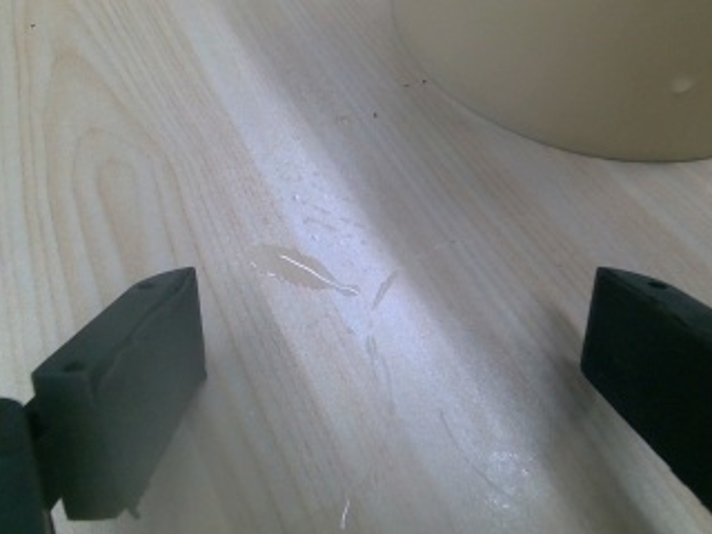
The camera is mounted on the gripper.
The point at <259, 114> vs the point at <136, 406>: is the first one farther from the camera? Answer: yep
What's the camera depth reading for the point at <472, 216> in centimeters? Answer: 12.1 cm
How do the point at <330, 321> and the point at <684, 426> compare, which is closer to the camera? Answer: the point at <684, 426>
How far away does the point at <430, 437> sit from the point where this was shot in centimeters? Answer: 9.6 cm
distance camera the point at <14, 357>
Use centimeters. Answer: 10.3 cm
